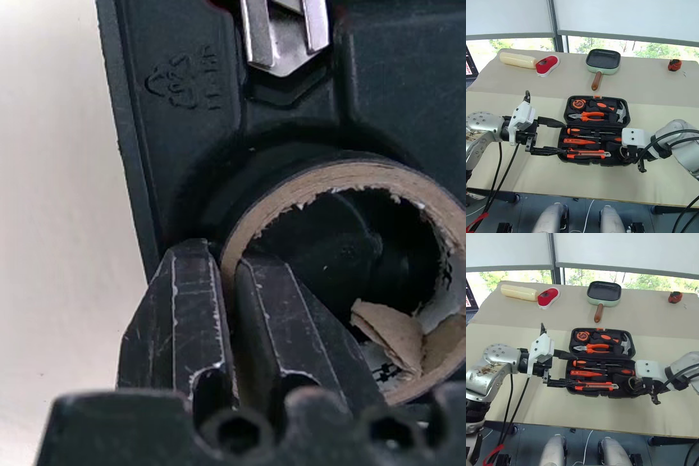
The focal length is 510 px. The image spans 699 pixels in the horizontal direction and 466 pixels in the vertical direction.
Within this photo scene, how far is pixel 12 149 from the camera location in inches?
5.05

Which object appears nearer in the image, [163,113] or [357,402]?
[357,402]

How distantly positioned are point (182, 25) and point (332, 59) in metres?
0.03

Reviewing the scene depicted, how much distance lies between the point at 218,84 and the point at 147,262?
40 millimetres

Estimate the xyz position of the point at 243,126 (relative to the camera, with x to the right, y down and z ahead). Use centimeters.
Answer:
(0.2, -2.2, 10.7)

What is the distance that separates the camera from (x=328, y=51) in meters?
0.11

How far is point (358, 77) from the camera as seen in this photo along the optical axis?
0.11m

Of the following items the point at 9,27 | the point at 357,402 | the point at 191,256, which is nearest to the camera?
the point at 357,402

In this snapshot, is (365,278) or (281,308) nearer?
(281,308)

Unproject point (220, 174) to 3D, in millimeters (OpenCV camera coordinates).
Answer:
(-3, -12, 109)

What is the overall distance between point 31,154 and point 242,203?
0.201 ft

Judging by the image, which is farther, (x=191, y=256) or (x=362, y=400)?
(x=191, y=256)

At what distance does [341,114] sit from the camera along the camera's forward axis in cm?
11.0

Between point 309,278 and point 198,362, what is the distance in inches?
1.85

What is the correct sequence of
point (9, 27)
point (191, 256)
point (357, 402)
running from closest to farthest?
point (357, 402)
point (191, 256)
point (9, 27)

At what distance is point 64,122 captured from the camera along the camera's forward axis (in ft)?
0.42

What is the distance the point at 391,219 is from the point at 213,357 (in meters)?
0.06

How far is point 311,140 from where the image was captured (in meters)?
0.11

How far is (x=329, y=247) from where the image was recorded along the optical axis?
104mm

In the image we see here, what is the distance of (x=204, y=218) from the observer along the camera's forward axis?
112 mm

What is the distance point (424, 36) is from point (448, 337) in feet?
0.20

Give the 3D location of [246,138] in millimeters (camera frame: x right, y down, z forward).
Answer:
(3, -20, 108)

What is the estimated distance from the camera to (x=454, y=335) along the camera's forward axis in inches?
3.88
